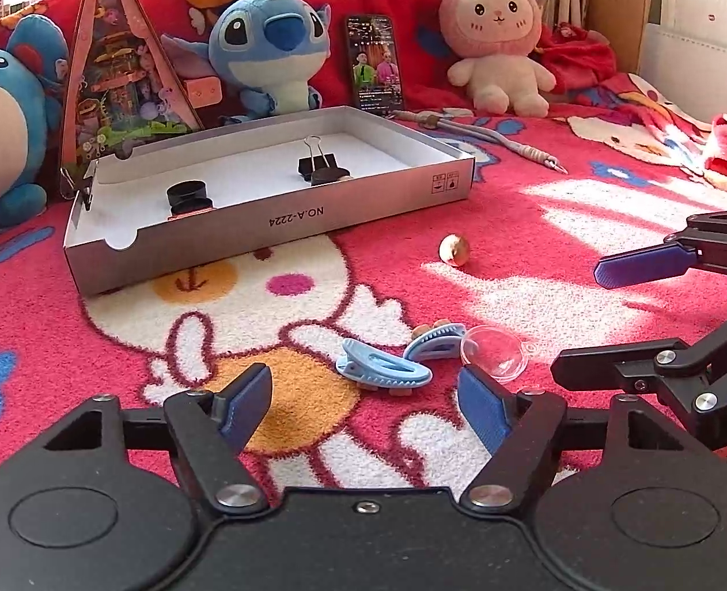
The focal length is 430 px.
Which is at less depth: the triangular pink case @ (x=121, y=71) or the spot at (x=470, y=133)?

I'd say the triangular pink case @ (x=121, y=71).

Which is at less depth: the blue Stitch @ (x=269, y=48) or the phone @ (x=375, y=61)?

I'd say the blue Stitch.

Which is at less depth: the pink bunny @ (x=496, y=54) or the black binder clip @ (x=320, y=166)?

I'd say the black binder clip.

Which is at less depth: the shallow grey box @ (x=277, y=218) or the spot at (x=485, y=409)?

I'd say the spot at (x=485, y=409).

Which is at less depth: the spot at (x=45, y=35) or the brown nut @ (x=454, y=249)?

I'd say the brown nut @ (x=454, y=249).

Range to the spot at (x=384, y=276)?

It's about 9.8 inches away.

